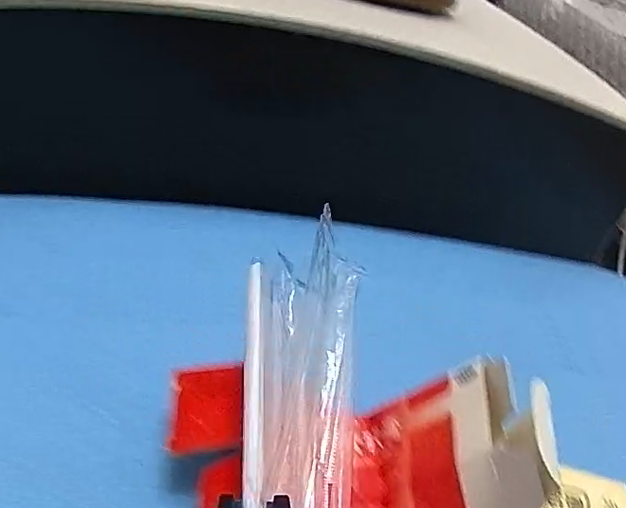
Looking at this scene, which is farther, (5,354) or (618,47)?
(618,47)

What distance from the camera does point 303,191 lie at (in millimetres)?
297

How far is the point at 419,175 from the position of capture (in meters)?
0.300

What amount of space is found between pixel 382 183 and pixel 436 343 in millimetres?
93

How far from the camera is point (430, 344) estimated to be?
0.247m

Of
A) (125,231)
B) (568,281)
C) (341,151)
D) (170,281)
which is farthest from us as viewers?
(568,281)

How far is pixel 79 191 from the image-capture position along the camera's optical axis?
10.98 inches

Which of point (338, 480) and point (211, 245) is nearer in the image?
point (338, 480)

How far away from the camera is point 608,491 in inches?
6.79

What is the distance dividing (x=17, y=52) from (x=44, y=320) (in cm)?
12.7

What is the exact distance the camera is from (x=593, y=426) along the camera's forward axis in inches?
9.18

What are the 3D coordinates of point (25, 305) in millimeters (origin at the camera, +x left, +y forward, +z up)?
(111, 207, -17)

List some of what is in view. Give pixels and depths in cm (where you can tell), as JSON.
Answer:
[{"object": "white counter", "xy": [161, 25], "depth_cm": 23.8}, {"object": "clear plastic wrapper", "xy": [303, 394]}]

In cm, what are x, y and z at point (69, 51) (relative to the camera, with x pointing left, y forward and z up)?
(10.5, 23.7, 9.5)

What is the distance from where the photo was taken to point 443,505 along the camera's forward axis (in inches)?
5.97

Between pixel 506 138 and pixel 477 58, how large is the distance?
44 millimetres

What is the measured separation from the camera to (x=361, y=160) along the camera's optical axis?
0.954 feet

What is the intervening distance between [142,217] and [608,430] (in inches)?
9.39
